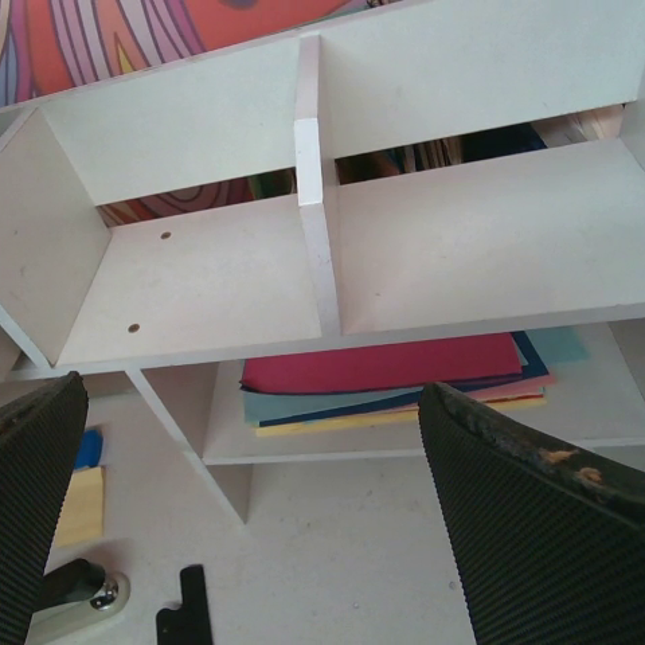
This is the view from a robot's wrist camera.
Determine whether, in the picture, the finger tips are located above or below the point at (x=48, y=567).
above
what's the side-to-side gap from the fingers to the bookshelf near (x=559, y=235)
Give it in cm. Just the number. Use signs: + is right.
17.1
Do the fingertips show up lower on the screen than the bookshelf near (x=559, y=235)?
yes
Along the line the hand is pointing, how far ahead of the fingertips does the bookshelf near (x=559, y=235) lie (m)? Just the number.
0.151
